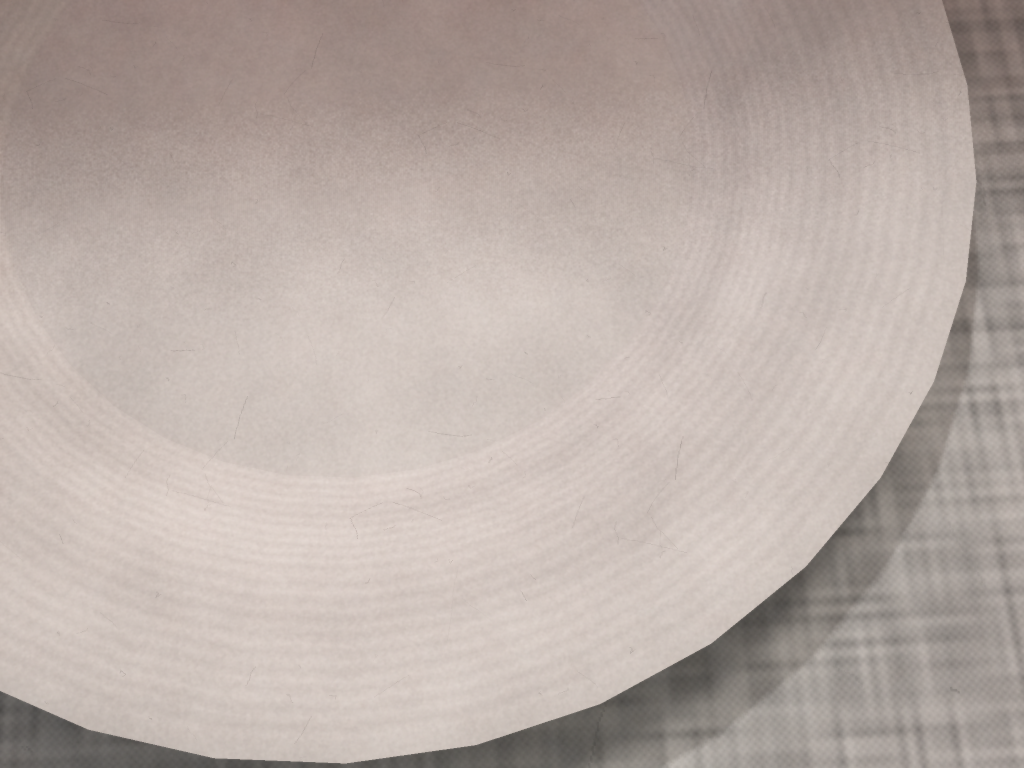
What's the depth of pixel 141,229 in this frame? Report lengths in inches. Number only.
9.4
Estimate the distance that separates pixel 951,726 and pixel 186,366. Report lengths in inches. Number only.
5.5
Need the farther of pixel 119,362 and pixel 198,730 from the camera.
pixel 119,362
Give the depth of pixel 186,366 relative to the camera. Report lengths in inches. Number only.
9.0
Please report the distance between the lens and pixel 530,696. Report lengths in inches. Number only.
7.8
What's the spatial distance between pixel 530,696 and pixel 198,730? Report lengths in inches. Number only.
1.9
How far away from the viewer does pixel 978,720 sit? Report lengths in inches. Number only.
8.4
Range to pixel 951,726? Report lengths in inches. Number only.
8.4
